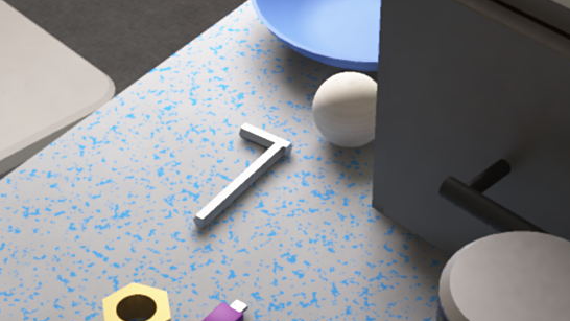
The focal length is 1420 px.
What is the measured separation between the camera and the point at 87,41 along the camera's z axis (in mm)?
2439

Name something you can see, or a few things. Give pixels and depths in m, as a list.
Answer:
- ball [346,110]: 0.792 m

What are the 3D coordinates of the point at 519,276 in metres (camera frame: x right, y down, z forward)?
(0.096, 0.047, 0.583)

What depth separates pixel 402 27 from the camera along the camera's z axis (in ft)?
2.215

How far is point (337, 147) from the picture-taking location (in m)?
0.821

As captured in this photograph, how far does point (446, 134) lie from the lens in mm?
688

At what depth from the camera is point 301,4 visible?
0.922m

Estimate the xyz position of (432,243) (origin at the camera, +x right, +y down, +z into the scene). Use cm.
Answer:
(7.6, 4.3, 73.7)

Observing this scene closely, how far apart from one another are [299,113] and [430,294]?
0.543ft

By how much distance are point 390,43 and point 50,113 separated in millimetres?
884

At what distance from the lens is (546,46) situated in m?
0.614

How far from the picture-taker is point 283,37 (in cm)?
85.3

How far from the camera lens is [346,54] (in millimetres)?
885

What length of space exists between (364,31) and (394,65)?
214mm
